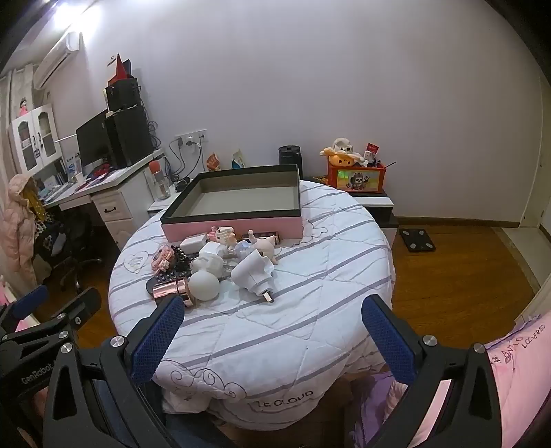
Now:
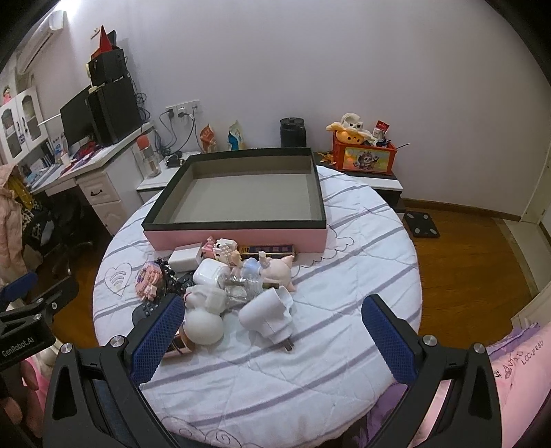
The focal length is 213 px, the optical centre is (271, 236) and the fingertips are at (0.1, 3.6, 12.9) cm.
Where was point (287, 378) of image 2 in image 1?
[267, 324]
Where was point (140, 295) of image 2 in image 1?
[155, 269]
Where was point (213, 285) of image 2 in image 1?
[213, 254]
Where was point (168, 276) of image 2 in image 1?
[179, 255]
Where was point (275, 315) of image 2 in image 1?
[257, 269]
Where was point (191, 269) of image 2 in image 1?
[197, 251]
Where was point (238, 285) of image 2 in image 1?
[232, 258]
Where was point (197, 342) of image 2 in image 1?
[197, 296]
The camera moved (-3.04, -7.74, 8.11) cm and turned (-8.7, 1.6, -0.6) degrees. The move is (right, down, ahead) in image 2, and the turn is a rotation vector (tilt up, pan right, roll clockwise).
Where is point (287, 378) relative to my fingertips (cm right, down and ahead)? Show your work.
Same point in image 1: (267, 324)
Lens distortion: too large to triangulate
Depth by eye ≈ 18.6 cm
Right of the camera ≈ 1.7 cm
Down from the camera ≈ 14.9 cm
Offset = (right, down, depth) − fingertips = (1.7, 14.9, 18.6) − (0.1, 3.6, 12.9) = (1.6, 11.3, 5.7) cm
Between the fingers? no
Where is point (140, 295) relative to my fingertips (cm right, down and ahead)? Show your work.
Same point in image 1: (155, 269)
Lens distortion: too large to triangulate
Depth by eye ≈ 25.0 cm
Right of the camera ≈ -18.4 cm
Down from the camera ≈ 8.3 cm
Offset = (right, down, depth) − fingertips = (-18.4, 8.3, 25.0) − (0.1, 3.6, 12.9) = (-18.5, 4.7, 12.1) cm
Between the fingers? no
